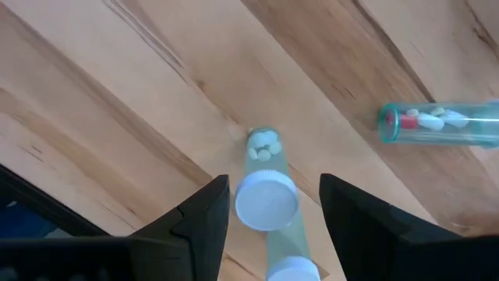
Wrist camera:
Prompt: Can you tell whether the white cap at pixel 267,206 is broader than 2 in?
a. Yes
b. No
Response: b. No

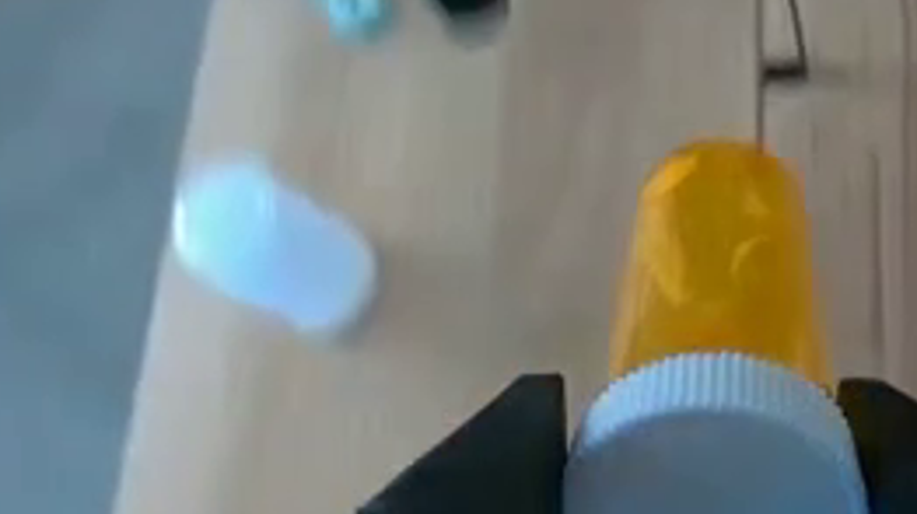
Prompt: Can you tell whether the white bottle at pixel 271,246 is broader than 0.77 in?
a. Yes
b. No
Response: a. Yes

